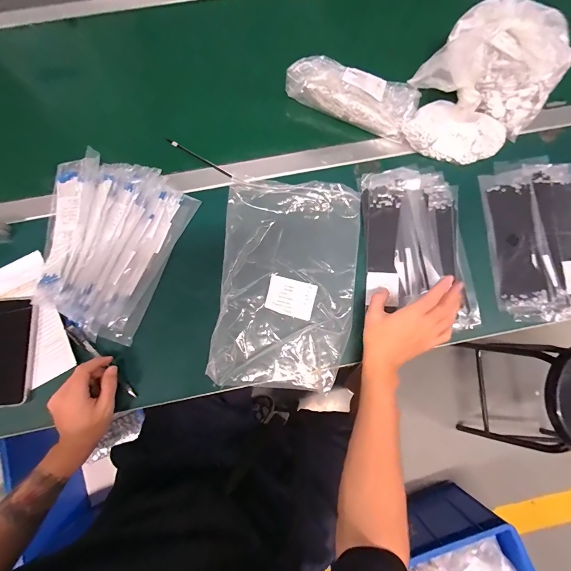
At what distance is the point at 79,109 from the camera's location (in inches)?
40.79

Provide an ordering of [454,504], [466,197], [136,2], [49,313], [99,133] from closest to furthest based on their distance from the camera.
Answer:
[49,313]
[466,197]
[136,2]
[454,504]
[99,133]

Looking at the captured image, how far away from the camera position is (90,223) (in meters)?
0.487

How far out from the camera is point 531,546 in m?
1.209

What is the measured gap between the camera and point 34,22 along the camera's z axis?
0.626 meters

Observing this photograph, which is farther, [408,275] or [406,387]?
[406,387]

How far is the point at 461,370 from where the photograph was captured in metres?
1.129

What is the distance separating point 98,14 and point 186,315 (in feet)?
2.349

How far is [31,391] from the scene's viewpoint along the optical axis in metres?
0.451

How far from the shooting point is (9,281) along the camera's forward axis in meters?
0.492

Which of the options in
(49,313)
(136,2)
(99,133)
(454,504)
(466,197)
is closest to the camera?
(49,313)

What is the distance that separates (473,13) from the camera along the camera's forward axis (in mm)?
503

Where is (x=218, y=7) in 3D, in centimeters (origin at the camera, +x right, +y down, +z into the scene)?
(-14.3, -59.2, 61.9)

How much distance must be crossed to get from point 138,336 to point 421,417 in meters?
1.092

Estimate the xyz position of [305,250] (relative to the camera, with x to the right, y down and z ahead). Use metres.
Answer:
(0.034, -0.061, 0.505)

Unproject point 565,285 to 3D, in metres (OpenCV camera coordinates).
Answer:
(0.459, 0.000, 0.478)

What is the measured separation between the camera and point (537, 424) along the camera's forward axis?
43.27 inches

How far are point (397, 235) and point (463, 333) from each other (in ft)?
0.622

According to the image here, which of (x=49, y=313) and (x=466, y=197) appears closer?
(x=49, y=313)

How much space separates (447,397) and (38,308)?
1.280 meters

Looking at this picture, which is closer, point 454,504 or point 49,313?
point 49,313

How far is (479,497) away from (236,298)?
1222 mm

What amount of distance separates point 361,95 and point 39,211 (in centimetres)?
60.7
